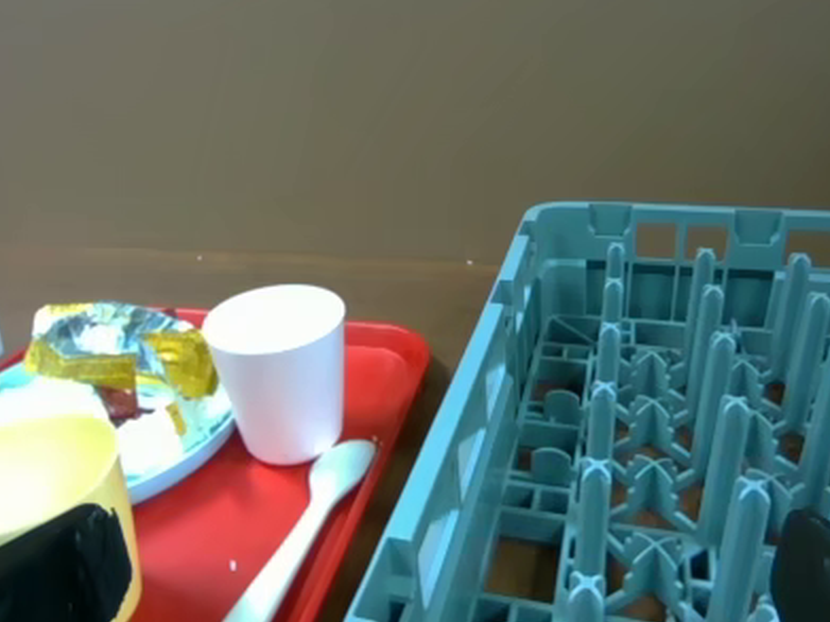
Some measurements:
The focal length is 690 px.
The red tray seen at 211,525: still ahead of the fingertips after they advance 6 in in the direction they face? True or false?
=> true
Which way should the end effector shift to line up with the spoon seen at 338,470, left or right? Tell me briefly.
=> Should be left.
How much farther forward along the approach axis is the spoon seen at 338,470 than the fingertips? Tell me briefly.
=> 8.8 in in the pointing direction.
So is the red tray seen at 211,525 left of the fingers, or right of them? Tell me briefly.
=> Looks like left.
